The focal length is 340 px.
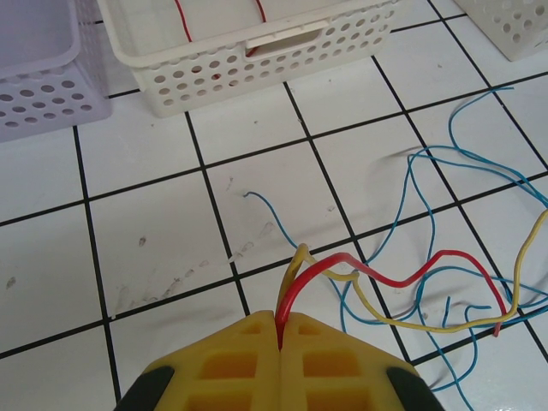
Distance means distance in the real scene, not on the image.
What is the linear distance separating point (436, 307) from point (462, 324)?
0.069 ft

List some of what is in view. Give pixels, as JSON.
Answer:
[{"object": "red cable", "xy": [396, 282]}, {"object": "yellow cable", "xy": [410, 324]}]

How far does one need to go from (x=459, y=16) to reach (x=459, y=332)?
1.114ft

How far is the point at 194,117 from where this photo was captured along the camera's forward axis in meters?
0.312

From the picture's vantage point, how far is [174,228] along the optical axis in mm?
273

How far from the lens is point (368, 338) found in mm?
248

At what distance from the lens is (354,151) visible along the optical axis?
1.006 feet

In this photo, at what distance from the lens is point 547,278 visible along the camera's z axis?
270 mm

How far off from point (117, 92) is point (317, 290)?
25.7cm

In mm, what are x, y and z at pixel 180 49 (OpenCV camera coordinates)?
(-65, -111, 236)

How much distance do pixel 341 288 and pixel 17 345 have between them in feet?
0.777

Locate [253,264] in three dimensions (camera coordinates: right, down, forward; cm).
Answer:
(-1.4, 4.4, 26.6)

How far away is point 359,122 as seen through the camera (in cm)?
31.8

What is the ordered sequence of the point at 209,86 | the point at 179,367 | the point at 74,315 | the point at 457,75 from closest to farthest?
the point at 179,367
the point at 74,315
the point at 209,86
the point at 457,75

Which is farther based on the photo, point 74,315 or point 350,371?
point 74,315

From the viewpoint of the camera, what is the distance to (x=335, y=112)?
321 mm

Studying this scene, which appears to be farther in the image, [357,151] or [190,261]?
[357,151]

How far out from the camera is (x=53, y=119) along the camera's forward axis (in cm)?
28.5
